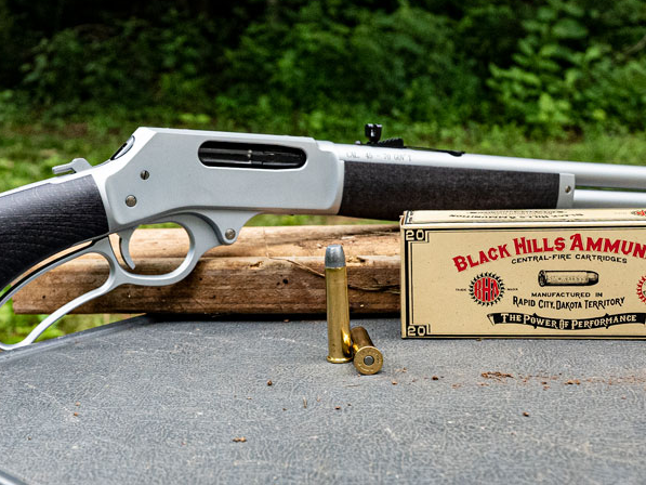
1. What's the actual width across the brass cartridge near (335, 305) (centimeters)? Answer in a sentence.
It's about 1.3 centimeters across.
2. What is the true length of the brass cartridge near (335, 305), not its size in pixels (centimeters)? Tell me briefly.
Maybe 6.9 centimeters.
